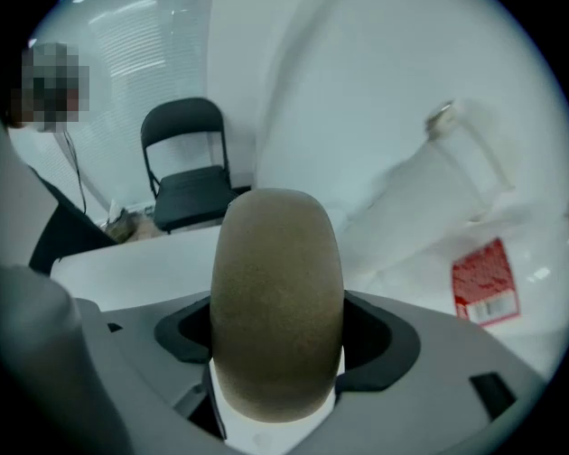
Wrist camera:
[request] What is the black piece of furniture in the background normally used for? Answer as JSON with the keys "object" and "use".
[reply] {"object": "chair", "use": "sitting on"}
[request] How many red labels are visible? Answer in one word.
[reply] One
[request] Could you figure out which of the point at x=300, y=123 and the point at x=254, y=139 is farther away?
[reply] point at x=254, y=139
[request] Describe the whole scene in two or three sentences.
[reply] A gripper's grey and black jaws are around a rounded, brownish object over a white surface. On the right are a whitish container with a handle, lying at an angle, and a red label with a barcode. In the background there is a black chair, and part of a person is visible at the left edge.
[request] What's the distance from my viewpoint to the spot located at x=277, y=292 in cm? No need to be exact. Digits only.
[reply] 6
